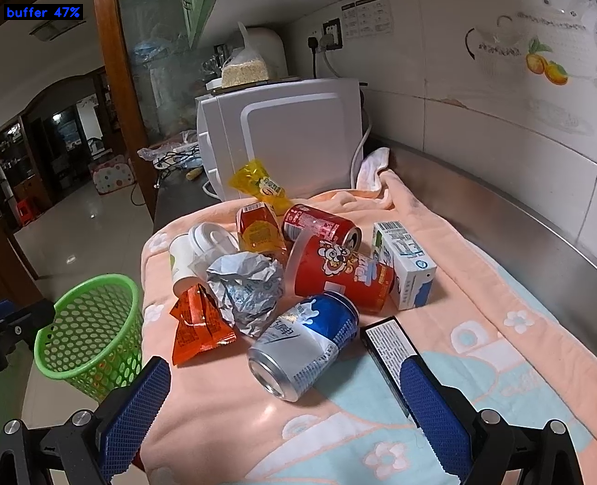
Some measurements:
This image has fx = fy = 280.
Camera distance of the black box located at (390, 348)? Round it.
27 centimeters
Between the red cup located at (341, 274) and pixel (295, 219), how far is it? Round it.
14 centimeters
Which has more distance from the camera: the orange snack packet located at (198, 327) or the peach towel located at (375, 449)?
The orange snack packet
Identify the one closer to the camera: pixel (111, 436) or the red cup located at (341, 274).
Pixel (111, 436)
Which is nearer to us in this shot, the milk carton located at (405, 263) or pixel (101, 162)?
The milk carton located at (405, 263)
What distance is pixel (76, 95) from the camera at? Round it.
358 centimeters
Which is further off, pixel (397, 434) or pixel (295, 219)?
Pixel (295, 219)
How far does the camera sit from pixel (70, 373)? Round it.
31 centimeters
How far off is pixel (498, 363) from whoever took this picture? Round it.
24 centimeters
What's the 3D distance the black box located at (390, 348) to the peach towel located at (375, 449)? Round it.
10 centimeters
